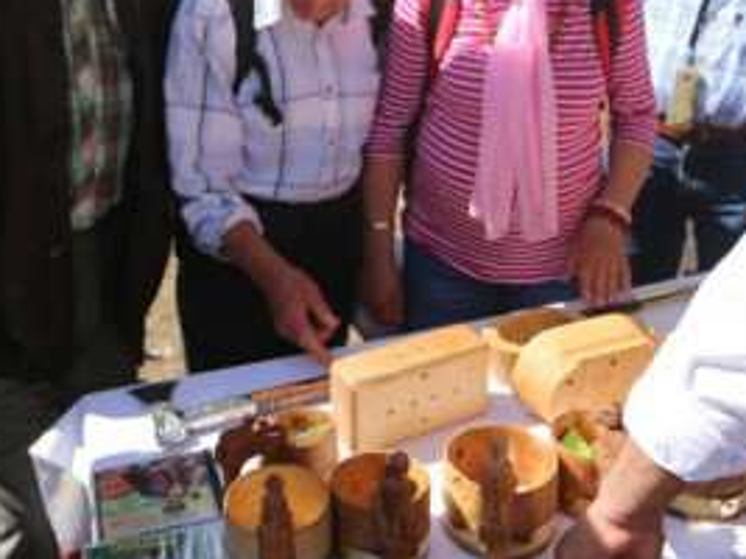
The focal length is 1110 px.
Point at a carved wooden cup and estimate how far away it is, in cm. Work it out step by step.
Position in the image: (523, 498)
Edge pixels: (456, 434), (549, 543)
Span in pixels = √((549 − 456)² + (543 − 434)²) = 143 px
Real span ≈ 13.7 cm
Depth = focal length × real span ÷ span in pixels = 1110 × 13.7 ÷ 143 = 106.3 cm
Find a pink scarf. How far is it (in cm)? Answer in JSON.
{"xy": [518, 110], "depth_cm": 158.1}
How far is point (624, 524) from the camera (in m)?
0.987
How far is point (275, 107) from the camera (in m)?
1.541
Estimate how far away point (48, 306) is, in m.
1.536
